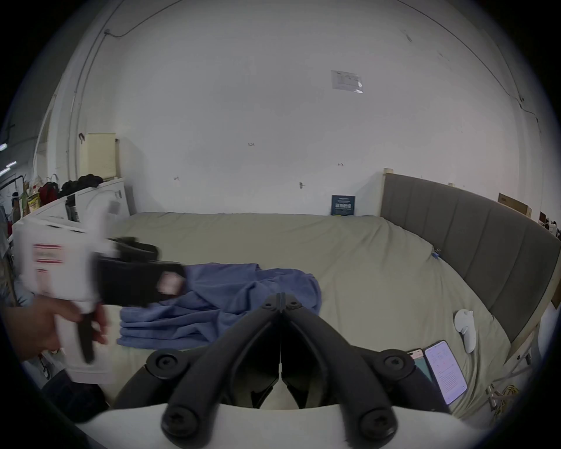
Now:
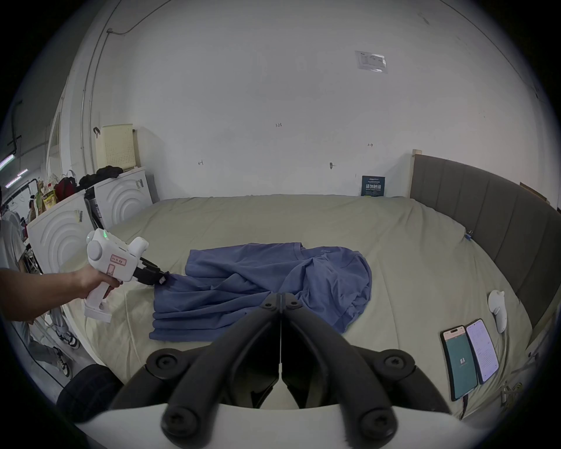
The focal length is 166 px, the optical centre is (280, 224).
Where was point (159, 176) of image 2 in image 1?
[138, 189]
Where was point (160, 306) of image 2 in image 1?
[126, 316]
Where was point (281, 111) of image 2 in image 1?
[254, 131]
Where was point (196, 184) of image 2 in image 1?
[172, 199]
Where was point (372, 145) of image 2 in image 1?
[342, 165]
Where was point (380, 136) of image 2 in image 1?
[351, 155]
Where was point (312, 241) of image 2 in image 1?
[269, 263]
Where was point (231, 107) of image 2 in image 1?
[208, 125]
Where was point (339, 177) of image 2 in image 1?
[309, 197]
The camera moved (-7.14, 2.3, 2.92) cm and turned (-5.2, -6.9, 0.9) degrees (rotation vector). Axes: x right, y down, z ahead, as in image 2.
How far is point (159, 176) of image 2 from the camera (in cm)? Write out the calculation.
Same point in image 1: (138, 189)
Lens distortion: too large to triangulate
Estimated depth ~ 130.7 cm
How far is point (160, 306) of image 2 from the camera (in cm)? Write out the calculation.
Same point in image 1: (126, 316)
Lens distortion: too large to triangulate
Estimated depth ~ 26.6 cm
